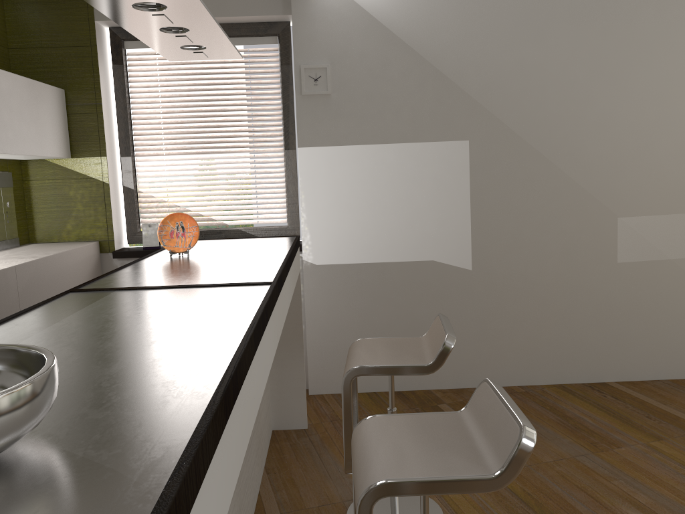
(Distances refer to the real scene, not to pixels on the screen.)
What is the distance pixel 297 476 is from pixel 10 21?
3.27 metres

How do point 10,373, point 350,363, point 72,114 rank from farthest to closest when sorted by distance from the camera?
1. point 72,114
2. point 350,363
3. point 10,373

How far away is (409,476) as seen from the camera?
1426 mm

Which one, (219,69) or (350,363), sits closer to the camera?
(350,363)

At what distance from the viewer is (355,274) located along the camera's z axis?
3895mm

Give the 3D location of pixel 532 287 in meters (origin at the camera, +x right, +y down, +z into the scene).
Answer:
(1.26, 0.20, 3.94)

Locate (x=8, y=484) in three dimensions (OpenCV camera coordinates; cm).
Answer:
(-38, 26, 67)

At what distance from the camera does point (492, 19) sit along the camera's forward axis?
3.69 meters

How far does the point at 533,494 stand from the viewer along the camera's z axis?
8.81 ft

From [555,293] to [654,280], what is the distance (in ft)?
2.19

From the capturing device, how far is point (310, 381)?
157 inches

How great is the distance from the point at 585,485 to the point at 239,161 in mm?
2842

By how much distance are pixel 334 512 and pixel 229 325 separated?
1.58 m

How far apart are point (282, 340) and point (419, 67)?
1.89 metres

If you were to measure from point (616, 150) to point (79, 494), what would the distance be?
3.90 m

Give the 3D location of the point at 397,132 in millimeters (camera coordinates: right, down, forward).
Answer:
(351, -794, 3776)

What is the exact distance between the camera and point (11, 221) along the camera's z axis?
12.1 feet

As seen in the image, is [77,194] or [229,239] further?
[77,194]

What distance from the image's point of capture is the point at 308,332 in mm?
3943

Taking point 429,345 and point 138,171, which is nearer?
point 429,345

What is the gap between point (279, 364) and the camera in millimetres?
3410

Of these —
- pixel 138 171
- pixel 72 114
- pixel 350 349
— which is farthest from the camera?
pixel 138 171

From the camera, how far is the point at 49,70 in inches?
149
